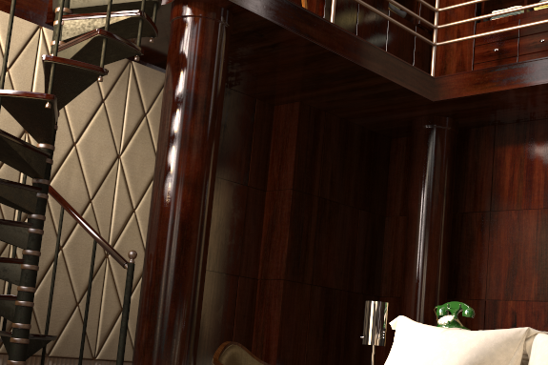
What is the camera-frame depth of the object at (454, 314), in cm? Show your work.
Edges: (435, 313), (474, 313)
True span parallel to the image plane ≈ 16.6 cm
Apparent span = 474 - 435 = 39 px
Focal length ≈ 850 px
Depth = focal length × true span / apparent span = 850 × 16.6 / 39 = 361.8 cm
